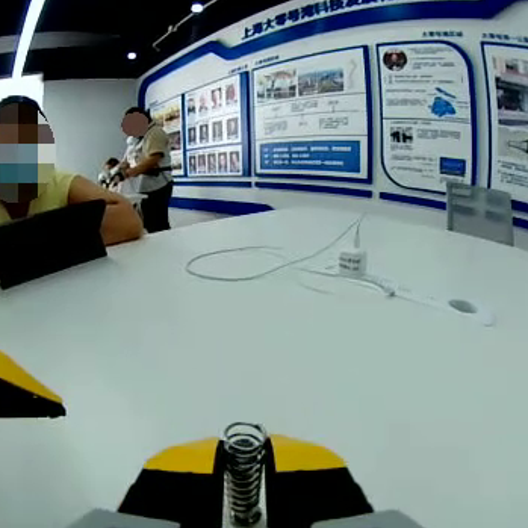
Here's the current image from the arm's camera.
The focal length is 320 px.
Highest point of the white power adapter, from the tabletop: 1.6 inches
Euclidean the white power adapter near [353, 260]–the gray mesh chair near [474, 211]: 58.1 inches
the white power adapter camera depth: 16.7 inches
